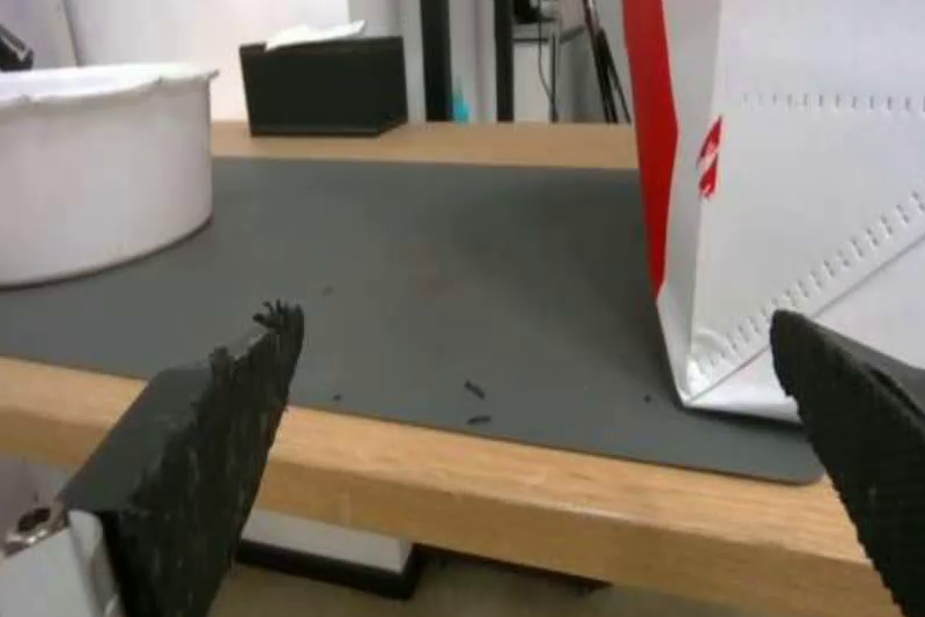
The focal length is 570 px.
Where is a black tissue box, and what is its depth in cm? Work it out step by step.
Pixel: (342, 86)
Edges: (245, 93), (404, 84)
Size in pixels = √((404 − 245)² + (93 − 84)²) = 159 px
True size ≈ 22.7 cm
Depth = focal length × true size / size in pixels = 570 × 22.7 / 159 = 81.4 cm
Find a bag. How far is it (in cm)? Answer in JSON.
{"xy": [836, 66], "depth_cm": 19.6}
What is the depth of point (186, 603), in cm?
8.9
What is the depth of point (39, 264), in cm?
38.4
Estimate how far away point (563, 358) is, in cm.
28.9
